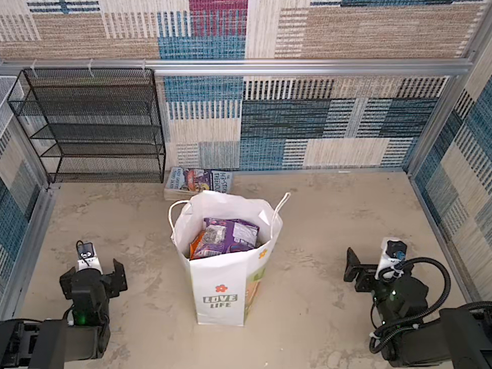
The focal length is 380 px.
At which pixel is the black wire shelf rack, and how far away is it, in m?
(66, 111), 1.081 m
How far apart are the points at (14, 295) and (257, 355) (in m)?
0.646
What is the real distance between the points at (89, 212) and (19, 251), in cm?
22.4
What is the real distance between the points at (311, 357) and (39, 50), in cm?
97.8
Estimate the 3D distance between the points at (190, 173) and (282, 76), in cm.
40.0
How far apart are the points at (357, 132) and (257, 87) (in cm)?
36.1
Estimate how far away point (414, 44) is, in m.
0.968
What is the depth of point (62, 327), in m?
0.504
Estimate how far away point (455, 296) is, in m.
0.991
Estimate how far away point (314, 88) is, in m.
1.065
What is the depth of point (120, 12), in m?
0.878
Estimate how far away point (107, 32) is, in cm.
91.5
